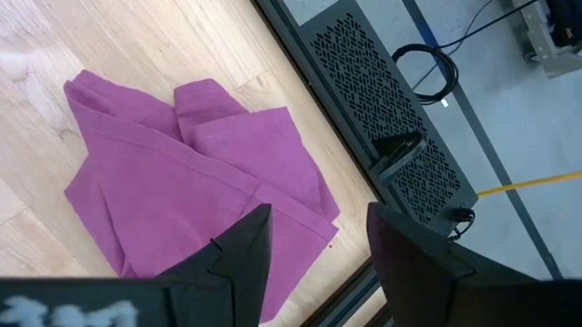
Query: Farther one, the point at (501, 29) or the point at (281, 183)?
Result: The point at (501, 29)
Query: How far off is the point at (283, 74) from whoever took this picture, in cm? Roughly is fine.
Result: Roughly 30 centimeters
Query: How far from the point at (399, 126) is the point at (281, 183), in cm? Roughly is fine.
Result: Roughly 50 centimeters
